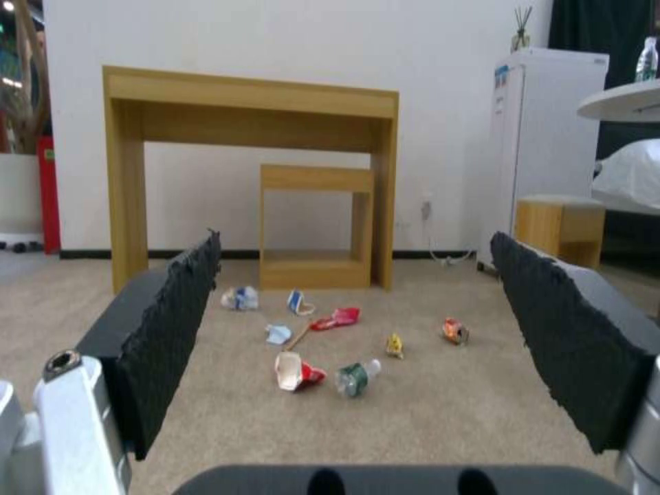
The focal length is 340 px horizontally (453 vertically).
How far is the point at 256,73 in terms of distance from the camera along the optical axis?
2.108 metres

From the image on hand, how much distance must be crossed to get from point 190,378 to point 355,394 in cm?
48.1

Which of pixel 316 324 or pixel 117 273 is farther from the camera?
pixel 117 273

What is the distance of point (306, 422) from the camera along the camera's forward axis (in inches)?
32.10

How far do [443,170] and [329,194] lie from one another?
2.808 ft

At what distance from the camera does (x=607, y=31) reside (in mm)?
2554

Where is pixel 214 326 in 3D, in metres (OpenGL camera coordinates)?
(-0.450, -0.230, -1.275)

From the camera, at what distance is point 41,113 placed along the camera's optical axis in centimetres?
219.3

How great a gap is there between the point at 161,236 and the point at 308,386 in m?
1.590

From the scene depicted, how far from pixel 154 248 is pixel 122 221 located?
1.984ft

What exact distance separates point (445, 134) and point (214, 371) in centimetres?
202.9

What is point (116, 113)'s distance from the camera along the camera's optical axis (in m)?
1.475

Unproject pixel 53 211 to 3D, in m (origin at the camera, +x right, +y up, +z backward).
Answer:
(-1.748, 0.168, -2.072)

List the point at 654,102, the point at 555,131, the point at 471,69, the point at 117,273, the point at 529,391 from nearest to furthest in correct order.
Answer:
the point at 529,391
the point at 654,102
the point at 117,273
the point at 555,131
the point at 471,69

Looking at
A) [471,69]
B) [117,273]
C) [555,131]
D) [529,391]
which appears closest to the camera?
[529,391]

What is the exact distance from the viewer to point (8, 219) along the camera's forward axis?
6.837ft

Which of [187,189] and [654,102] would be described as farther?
[187,189]

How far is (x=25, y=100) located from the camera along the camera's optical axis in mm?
2177

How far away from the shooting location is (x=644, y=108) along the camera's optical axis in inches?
51.92

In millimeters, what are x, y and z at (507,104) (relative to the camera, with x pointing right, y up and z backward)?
(1038, 630, -1935)

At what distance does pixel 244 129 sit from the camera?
1851 millimetres

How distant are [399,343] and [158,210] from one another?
1691 mm
